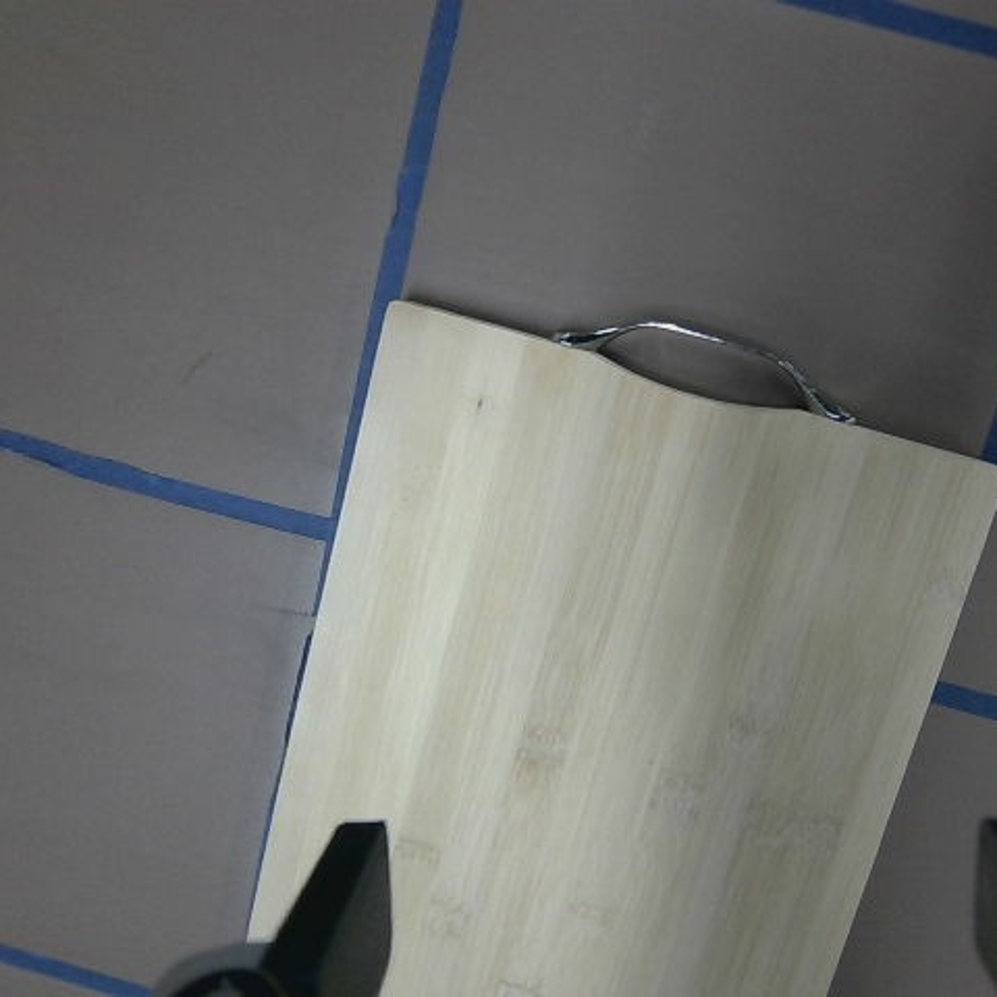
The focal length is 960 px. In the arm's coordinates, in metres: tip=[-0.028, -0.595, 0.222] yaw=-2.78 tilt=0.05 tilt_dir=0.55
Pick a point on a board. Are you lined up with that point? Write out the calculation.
Board: pixel (638, 617)
Going straight down, the gripper lands at: (665, 581)
Gap right in the picture ≈ -0.011 m
Gap up in the picture ≈ -0.015 m
Picture right, in the arm's axes = (cos(yaw), sin(yaw)) = (cos(-2.78), sin(-2.78)) = (-0.935, -0.354)
Picture up, in the arm's axes = (-sin(yaw), cos(yaw)) = (0.354, -0.935)
Move = gap right × picture right + gap up × picture up = -0.011 × (-0.935, -0.354) + (-0.015) × (0.354, -0.935) = (0.005, 0.018) m
New position = tip + move = (-0.028, -0.595) + (0.005, 0.018) = (-0.023, -0.577) m
Length of the move = √(0.005² + 0.018²) = 0.019 m
Lined up (within 0.02 m)? 0.019 < 0.02, so yes
